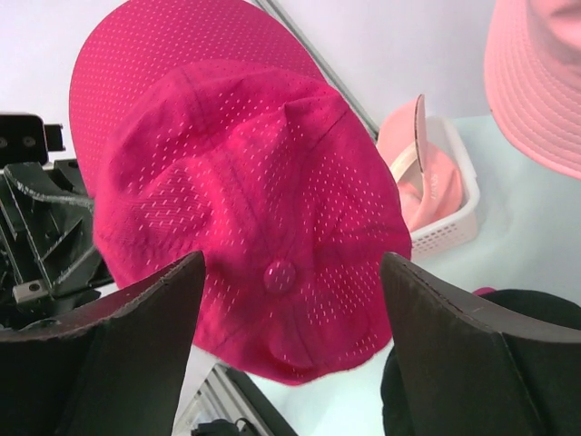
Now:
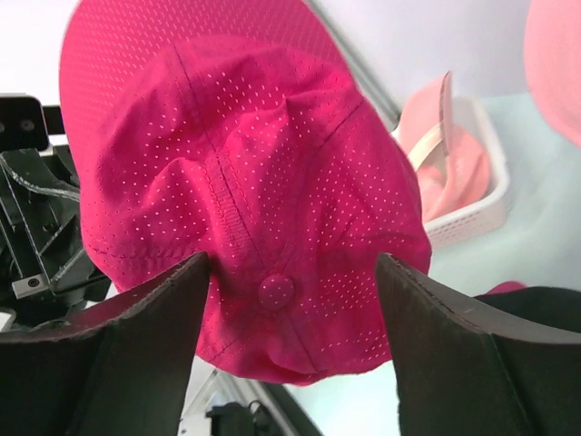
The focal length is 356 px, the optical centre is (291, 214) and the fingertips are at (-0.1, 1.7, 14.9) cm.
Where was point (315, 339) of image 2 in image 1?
[312, 329]
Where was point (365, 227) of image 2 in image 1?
[354, 221]
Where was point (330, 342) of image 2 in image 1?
[325, 334]
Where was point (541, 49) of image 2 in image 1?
[498, 74]
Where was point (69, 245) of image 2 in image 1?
[71, 252]
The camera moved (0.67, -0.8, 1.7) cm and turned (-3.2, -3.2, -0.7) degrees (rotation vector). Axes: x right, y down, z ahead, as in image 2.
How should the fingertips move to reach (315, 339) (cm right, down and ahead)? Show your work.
Same point in image 1: (312, 329)
Lens distortion: small
Corrected for the turn = (312, 329) rotated by (3.2, 3.2, 0.7) degrees = (330, 308)
Shift in y = 308 − 339 = -31 px
Pixels from centre = 308 − 214 = 94 px
Depth = (focal length × move down − pixels from centre × move ahead) / shift = (356 × (-0.8) − 94 × 1.7) / (-31) = (-284.8 − 159.8) / (-31) = -444.6 / (-31) = 14.3 cm
Right of the camera = (x − centre x) × depth / focal length = (315 − 291) × 14.3 / 356 = 1.0 cm
Down from the camera = (y − centre y) × depth / focal length = (339 − 214) × 14.3 / 356 = 5.0 cm
Offset = (right, down, depth) − fingertips = (1.0, 5.0, 14.3) − (-0.1, 1.7, 14.9) = (1.1, 3.3, -0.6) cm
If I closed now, would that point be between the fingertips? maybe
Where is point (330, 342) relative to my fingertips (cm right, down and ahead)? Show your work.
Same point in image 1: (325, 334)
Lens distortion: small
Corrected for the turn = (325, 334) rotated by (3.2, 3.2, 0.7) degrees = (343, 313)
Shift in y = 313 − 342 = -29 px
Pixels from centre = 313 − 214 = 99 px
Depth = (focal length × move down − pixels from centre × move ahead) / shift = (356 × (-0.8) − 99 × 1.7) / (-29) = (-284.8 − 168.3) / (-29) = -453.1 / (-29) = 15.6 cm
Right of the camera = (x − centre x) × depth / focal length = (330 − 291) × 15.6 / 356 = 1.7 cm
Down from the camera = (y − centre y) × depth / focal length = (342 − 214) × 15.6 / 356 = 5.6 cm
Offset = (right, down, depth) − fingertips = (1.7, 5.6, 15.6) − (-0.1, 1.7, 14.9) = (1.8, 3.9, 0.7) cm
If I closed now, would that point be between the fingertips? no
